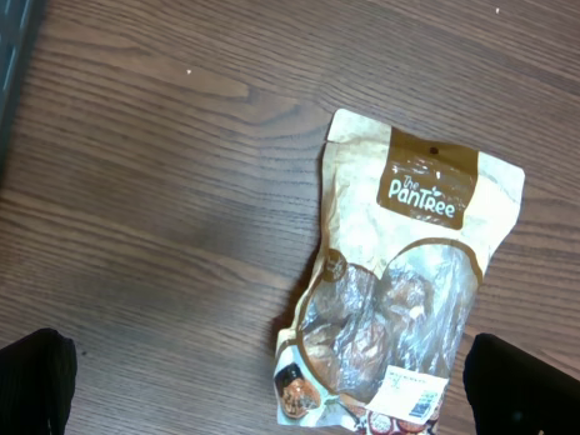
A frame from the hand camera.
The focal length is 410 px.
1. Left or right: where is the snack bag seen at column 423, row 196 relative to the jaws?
Right.
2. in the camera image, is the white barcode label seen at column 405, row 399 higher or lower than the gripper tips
Lower.
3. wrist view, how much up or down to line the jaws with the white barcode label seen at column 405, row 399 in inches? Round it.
Down: 7 inches.
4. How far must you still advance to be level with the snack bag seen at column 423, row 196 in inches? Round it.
8 inches.
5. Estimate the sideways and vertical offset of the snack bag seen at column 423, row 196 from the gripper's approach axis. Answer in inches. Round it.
Right: 5 inches, down: 2 inches.
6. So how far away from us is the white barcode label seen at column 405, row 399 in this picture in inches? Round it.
11 inches.
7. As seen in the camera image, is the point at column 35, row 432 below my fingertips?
Yes.
